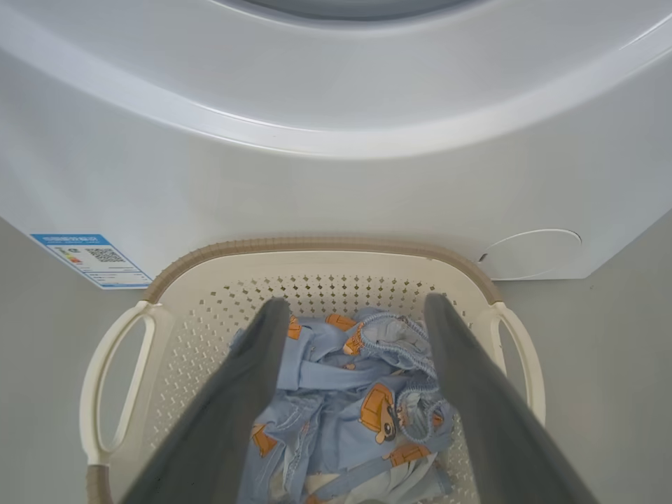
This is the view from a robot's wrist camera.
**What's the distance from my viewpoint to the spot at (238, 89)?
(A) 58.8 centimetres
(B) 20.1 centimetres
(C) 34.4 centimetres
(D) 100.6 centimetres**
B

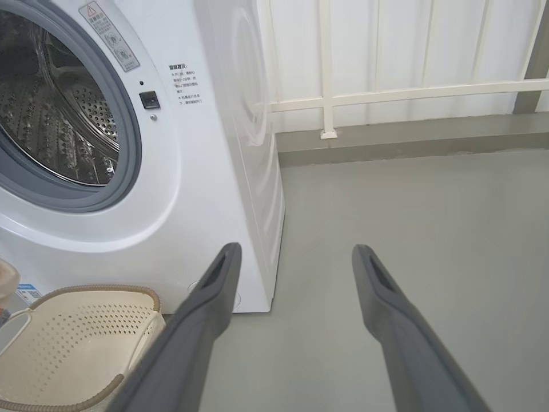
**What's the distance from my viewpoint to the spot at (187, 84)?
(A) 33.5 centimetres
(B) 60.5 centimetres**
A

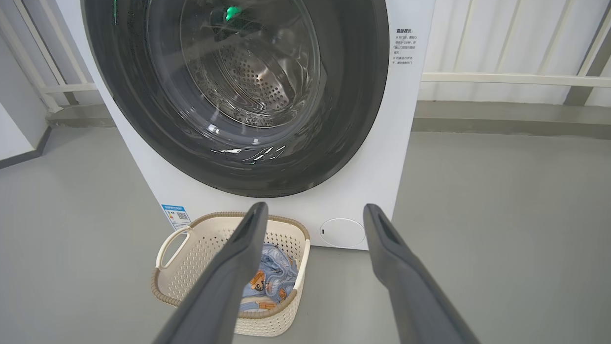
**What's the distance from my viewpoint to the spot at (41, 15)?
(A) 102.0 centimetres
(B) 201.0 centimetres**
A

